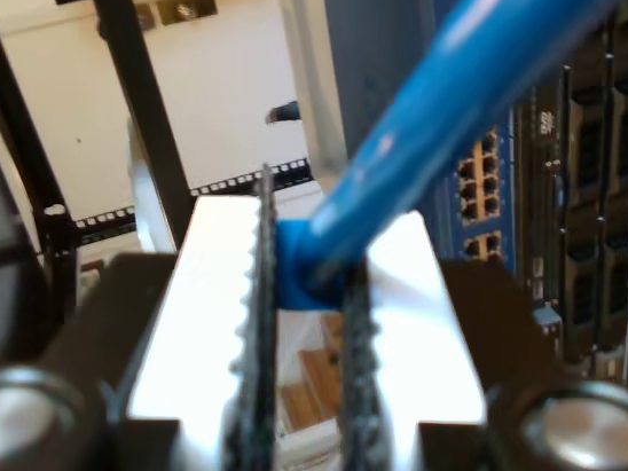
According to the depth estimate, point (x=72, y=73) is 2.80 meters from the camera.
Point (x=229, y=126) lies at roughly 3.11 meters from the camera.
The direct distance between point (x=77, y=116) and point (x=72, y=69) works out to 0.19 meters.
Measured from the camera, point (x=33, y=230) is 1.04 meters away.
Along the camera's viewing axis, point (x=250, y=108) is 3.10 meters out.
